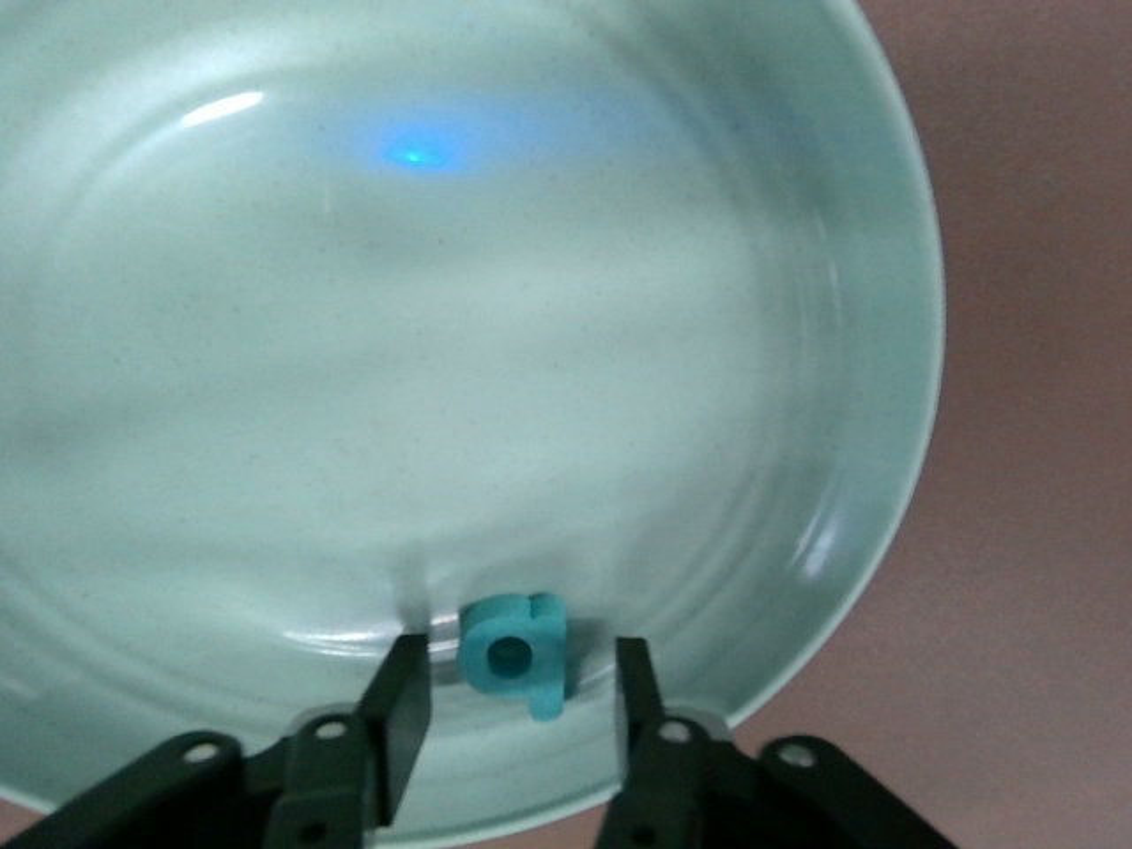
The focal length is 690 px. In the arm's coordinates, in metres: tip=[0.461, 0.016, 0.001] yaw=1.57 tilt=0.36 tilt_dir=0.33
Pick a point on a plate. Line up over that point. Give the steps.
Plate: at (421, 308)
Where the gripper would land: (525, 676)
Offset right in the picture ≈ -0.015 m
Offset up in the picture ≈ 0.091 m
Picture right, in the arm's axes = (cos(yaw), sin(yaw)) = (cos(1.57), sin(1.57)) = (0.001, 1.000)
Picture up, in the arm's axes = (-sin(yaw), cos(yaw)) = (-1.000, 0.001)
Move = offset right × picture right + offset up × picture up = -0.015 × (0.001, 1.000) + 0.091 × (-1.000, 0.001) = (-0.091, -0.015) m
Goal = tip + move = (0.461, 0.016) + (-0.091, -0.015) = (0.370, 0.001) m
Distance to move = √((-0.091)² + (-0.015)²) = 0.092 m
Lined up before moving (within 0.02 m)? 0.092 ≥ 0.02, so no
